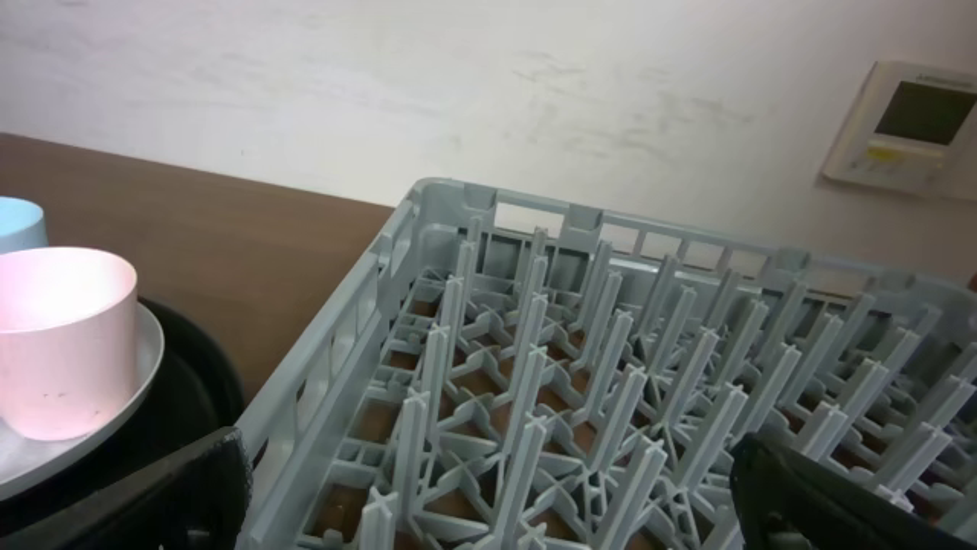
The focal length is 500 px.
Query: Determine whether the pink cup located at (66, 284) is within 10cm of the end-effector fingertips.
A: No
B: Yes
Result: A: No
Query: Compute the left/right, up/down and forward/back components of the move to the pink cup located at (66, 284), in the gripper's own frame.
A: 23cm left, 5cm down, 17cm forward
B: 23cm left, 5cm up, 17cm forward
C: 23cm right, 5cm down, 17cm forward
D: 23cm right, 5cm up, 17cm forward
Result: A: 23cm left, 5cm down, 17cm forward
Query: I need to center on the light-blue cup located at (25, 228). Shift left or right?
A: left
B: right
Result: A: left
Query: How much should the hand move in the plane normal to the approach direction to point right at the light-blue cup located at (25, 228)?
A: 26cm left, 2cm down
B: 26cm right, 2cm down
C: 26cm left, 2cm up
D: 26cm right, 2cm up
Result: A: 26cm left, 2cm down
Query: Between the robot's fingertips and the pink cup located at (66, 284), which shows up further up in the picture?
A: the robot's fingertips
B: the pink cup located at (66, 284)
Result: B: the pink cup located at (66, 284)
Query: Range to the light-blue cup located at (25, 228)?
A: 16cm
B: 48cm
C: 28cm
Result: C: 28cm
